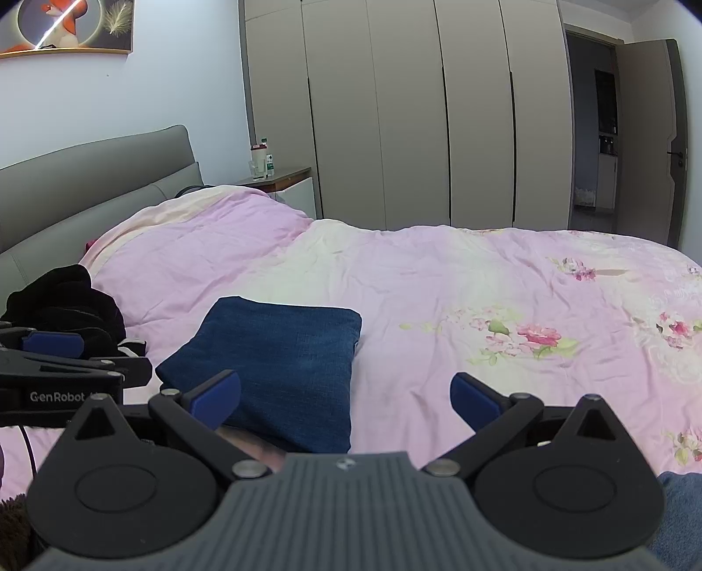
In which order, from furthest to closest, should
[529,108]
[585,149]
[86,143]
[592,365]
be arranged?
[585,149]
[529,108]
[86,143]
[592,365]

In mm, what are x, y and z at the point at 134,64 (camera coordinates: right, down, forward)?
(-963, -1034, 949)

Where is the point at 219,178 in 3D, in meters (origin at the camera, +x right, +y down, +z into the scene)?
(-0.773, -0.699, 1.767)

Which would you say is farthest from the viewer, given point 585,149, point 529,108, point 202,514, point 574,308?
point 585,149

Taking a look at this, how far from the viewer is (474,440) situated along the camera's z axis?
0.066 metres

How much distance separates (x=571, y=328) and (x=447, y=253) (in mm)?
392

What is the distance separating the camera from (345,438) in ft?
1.127

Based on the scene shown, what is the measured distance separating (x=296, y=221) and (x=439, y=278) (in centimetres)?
58.3

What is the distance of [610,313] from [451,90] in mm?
1716

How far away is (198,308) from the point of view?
0.644 meters

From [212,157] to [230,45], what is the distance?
87.1cm

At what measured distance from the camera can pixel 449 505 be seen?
0.146ft

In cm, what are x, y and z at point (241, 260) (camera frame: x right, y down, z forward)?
(-27.8, -9.2, 81.9)

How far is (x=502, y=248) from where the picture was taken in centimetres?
80.9

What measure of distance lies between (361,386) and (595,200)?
4.934 m

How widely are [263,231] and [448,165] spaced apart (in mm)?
1396

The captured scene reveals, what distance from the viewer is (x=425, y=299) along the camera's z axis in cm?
62.7

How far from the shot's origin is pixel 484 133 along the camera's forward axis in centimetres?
171.3

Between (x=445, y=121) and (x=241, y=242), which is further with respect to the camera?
(x=445, y=121)

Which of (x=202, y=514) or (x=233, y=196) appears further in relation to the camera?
(x=233, y=196)

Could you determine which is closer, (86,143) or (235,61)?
(86,143)

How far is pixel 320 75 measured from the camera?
1767mm

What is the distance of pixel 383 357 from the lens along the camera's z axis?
1.593ft
